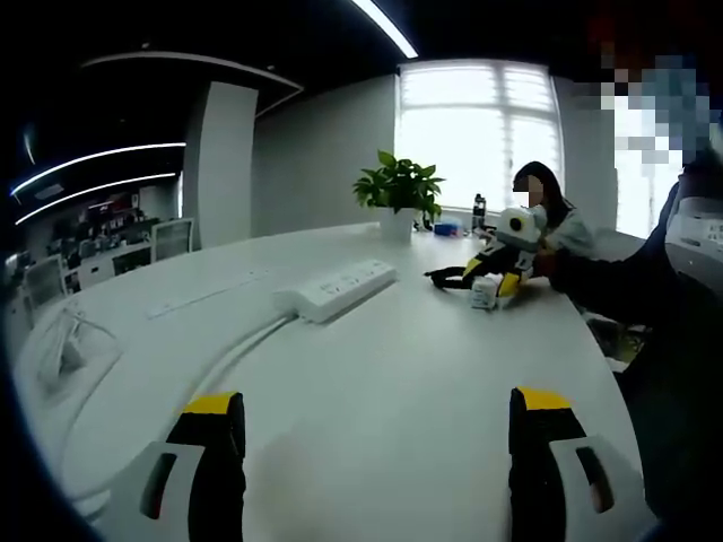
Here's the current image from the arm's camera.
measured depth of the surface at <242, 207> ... 2645 mm
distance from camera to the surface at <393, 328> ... 268 mm
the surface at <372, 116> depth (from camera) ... 2194 mm
